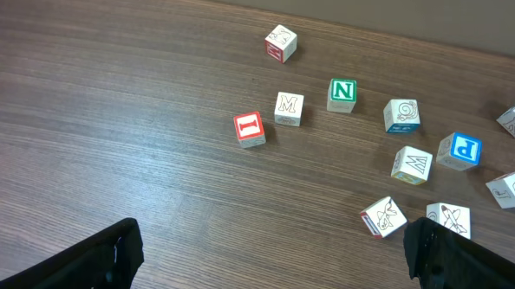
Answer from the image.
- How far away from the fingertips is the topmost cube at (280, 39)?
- 0.307 meters.
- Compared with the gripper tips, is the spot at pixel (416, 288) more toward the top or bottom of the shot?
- Bottom.
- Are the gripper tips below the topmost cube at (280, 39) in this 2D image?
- Yes.
